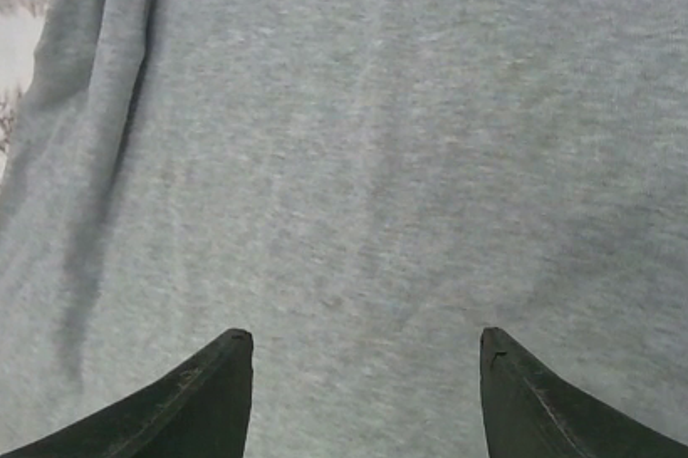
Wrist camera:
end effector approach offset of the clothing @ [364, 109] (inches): 5.2
